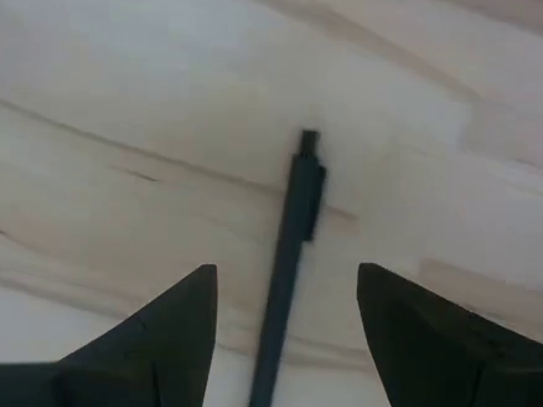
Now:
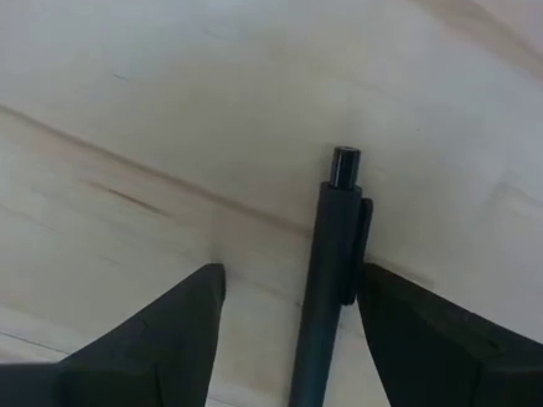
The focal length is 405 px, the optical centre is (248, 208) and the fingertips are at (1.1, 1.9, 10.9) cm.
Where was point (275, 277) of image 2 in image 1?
[248, 224]
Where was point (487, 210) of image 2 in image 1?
[392, 161]
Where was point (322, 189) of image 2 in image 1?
[293, 158]
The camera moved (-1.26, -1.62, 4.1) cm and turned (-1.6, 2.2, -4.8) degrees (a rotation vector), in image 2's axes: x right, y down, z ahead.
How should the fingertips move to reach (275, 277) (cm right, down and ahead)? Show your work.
Same point in image 1: (248, 224)
Lens distortion: small
Without the rotation = (248, 224) rotated by (1.6, -2.2, 4.8) degrees = (232, 212)
Parallax in y = 212 - 277 = -65 px
Pixels from centre = 212 - 208 = 4 px
Depth = (focal length * move down - pixels from centre * move ahead) / parallax = (405 * (-1.62) - 4 * 4.1) / (-65) = (-656.1 - 16.4) / (-65) = -672.5 / (-65) = 10.3 cm
Right of the camera = (x - centre x) * depth / focal length = (275 - 248) * 10.3 / 405 = 0.7 cm
Down from the camera = (y - centre y) * depth / focal length = (277 - 208) * 10.3 / 405 = 1.8 cm
From the fingertips = (right, down, depth) - fingertips = (0.7, 1.8, 10.3) - (1.1, 1.9, 10.9) = (-0.4, -0.1, -0.6) cm
Would closing now pinch that exact spot? yes
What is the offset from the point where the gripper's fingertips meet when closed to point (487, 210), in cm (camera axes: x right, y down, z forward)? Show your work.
Same point in image 1: (392, 161)
Lens distortion: small
Without the rotation = (392, 161) rotated by (1.6, -2.2, 4.8) degrees = (379, 162)
Parallax in x = 379 - 487 = -108 px
Pixels from centre = 379 - 248 = 131 px
Depth = (focal length * move right - pixels from centre * move ahead) / parallax = (405 * (-1.26) - 131 * 4.1) / (-108) = (-510.3 - 537.1) / (-108) = -1047.4 / (-108) = 9.7 cm
Right of the camera = (x - centre x) * depth / focal length = (487 - 248) * 9.7 / 405 = 5.7 cm
Down from the camera = (y - centre y) * depth / focal length = (210 - 208) * 9.7 / 405 = 0.0 cm
From the fingertips = (right, down, depth) - fingertips = (5.7, 0.0, 9.7) - (1.1, 1.9, 10.9) = (4.6, -1.9, -1.2) cm
Would closing now pinch that exact spot? no
